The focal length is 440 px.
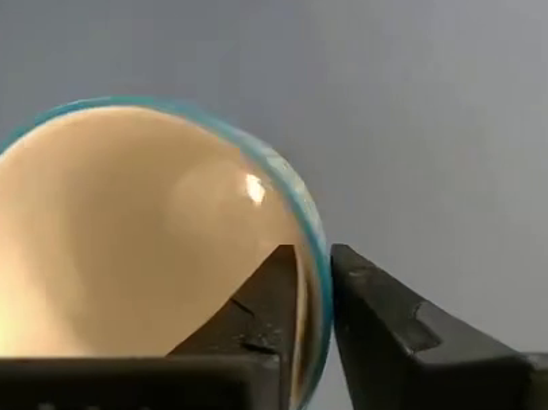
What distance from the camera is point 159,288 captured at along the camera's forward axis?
4.93 inches

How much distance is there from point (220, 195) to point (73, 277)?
0.045m

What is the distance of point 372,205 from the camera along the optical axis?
0.656ft

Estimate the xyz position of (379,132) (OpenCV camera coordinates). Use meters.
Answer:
(0.049, -0.034, 0.202)

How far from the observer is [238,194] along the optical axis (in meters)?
0.130

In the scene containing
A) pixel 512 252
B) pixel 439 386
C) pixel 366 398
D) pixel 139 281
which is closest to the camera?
pixel 439 386

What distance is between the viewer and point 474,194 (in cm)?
19.9

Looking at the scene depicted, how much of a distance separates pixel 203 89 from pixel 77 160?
0.364ft

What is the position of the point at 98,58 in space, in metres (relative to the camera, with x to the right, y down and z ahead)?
(-0.084, -0.071, 0.209)

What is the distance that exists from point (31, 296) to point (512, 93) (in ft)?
0.688

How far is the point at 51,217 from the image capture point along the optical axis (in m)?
0.109

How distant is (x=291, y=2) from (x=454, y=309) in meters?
0.164

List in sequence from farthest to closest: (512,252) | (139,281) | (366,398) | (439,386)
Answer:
(512,252) > (139,281) > (366,398) > (439,386)

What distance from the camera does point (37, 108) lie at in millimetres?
208

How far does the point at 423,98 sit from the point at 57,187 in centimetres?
16.3

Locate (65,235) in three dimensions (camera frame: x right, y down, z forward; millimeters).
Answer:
(-53, 8, 113)

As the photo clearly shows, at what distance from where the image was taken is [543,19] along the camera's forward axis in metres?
0.204

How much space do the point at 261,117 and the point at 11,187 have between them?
0.123 metres

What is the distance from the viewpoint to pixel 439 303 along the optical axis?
7.70 inches

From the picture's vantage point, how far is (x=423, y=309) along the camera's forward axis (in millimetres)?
72

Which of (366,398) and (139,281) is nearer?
(366,398)

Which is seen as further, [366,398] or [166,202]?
[166,202]

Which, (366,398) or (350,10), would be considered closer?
(366,398)
